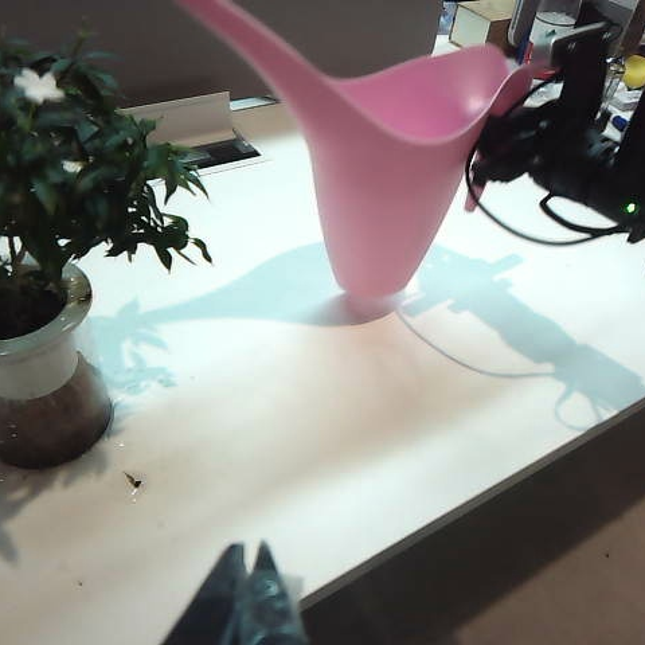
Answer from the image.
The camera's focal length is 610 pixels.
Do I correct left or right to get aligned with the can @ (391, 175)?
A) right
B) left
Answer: A
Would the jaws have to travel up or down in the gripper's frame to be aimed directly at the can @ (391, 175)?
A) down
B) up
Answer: A
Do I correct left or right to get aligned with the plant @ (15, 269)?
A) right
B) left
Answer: B
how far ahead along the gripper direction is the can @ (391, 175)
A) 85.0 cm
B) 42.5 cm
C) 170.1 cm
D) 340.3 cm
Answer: B
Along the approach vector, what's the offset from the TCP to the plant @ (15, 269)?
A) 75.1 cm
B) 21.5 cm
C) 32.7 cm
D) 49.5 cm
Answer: C
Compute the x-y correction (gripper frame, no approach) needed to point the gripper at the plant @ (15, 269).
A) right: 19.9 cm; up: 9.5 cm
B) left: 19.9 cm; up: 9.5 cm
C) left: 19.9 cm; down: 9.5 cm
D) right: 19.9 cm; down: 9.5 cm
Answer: C
